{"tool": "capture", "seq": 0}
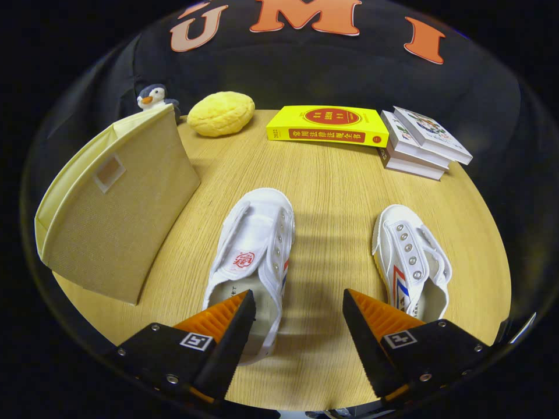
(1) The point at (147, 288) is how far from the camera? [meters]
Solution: 0.190 meters or so.
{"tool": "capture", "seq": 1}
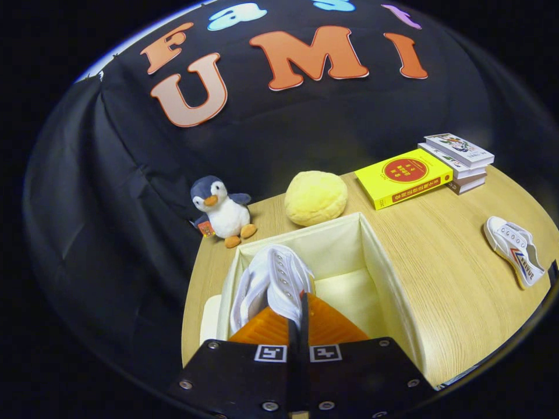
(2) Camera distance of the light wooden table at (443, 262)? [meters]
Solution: It's 0.256 meters away.
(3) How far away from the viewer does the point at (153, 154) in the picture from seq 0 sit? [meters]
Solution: 0.193 meters.
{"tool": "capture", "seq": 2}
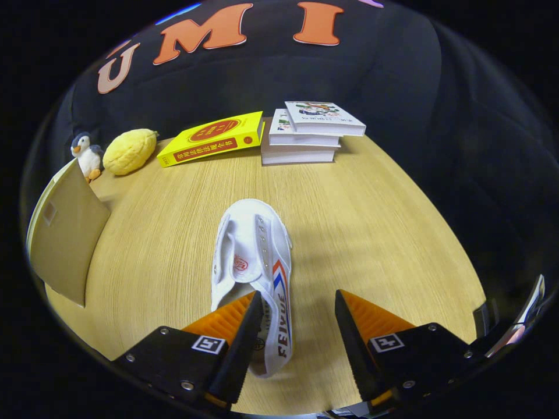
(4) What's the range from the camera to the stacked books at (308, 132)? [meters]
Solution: 0.364 meters or so.
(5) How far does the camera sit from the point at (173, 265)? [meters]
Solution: I'd say 0.217 meters.
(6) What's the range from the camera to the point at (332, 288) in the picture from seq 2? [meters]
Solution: About 0.189 meters from the camera.
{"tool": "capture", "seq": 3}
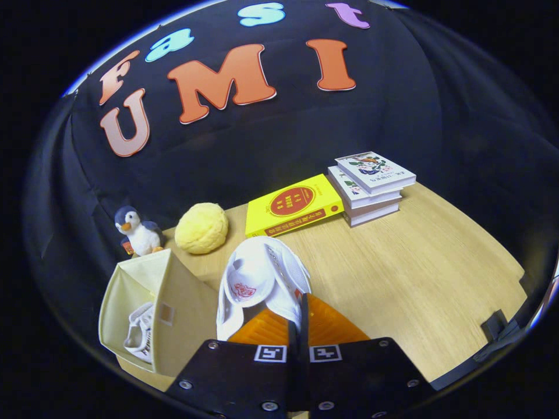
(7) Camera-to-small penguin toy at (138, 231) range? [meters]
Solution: About 0.522 meters from the camera.
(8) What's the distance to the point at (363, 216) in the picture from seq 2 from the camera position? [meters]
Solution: The depth is 0.272 meters.
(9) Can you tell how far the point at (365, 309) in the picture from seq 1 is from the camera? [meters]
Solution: That's 0.253 meters.
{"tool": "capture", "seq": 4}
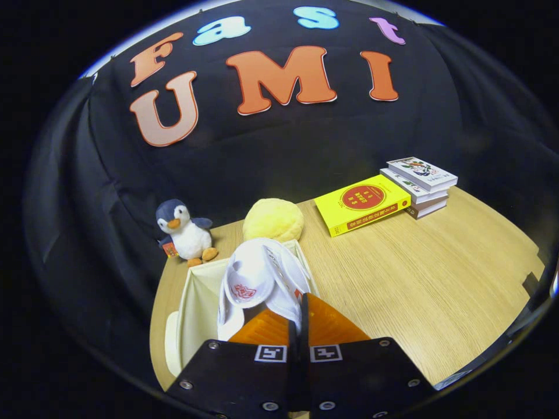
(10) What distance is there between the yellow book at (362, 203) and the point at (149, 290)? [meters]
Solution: Roughly 1.075 meters in a straight line.
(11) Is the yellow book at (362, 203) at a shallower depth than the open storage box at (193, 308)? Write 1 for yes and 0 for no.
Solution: 0
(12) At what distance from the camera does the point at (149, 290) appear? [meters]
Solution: Roughly 0.737 meters from the viewpoint.
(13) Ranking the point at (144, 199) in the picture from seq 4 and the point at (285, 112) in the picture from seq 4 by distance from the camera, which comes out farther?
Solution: I think the point at (144, 199) in the picture from seq 4.
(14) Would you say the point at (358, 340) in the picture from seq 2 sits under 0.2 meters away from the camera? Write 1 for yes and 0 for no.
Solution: 1
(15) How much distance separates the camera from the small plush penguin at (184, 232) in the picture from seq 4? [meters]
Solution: Close to 0.508 meters.
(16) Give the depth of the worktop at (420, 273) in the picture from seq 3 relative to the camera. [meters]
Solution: Roughly 0.273 meters from the viewpoint.
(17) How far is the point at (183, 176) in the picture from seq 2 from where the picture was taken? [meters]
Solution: About 0.386 meters.
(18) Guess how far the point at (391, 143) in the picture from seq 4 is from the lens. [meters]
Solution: Estimated at 0.670 meters.
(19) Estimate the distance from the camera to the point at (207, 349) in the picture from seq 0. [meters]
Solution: Somewhere near 0.058 meters.
